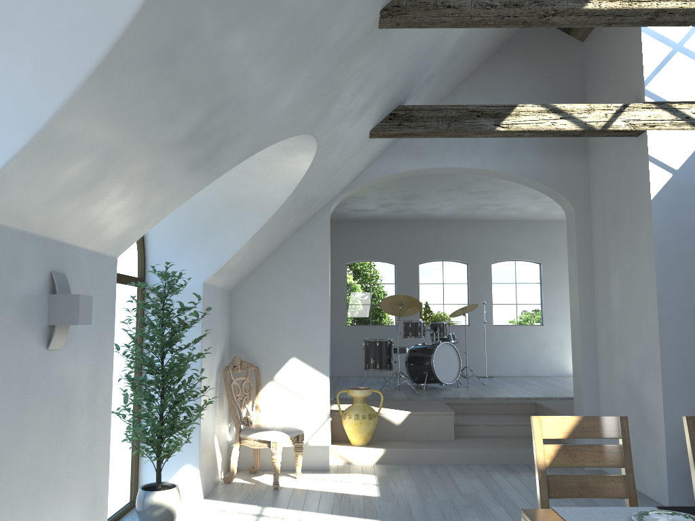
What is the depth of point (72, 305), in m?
2.494
